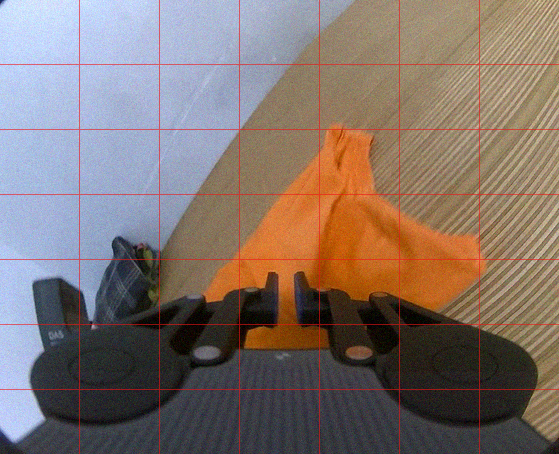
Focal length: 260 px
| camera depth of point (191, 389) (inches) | 1.9 |
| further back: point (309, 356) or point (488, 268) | point (488, 268) |
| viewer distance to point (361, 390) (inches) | 1.9 |
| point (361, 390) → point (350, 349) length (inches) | 0.5 |
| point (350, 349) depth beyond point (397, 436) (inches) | 1.1 |
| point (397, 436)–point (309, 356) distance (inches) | 1.2 |
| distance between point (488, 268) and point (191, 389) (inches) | 6.7 |
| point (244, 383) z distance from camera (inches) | 2.0 |
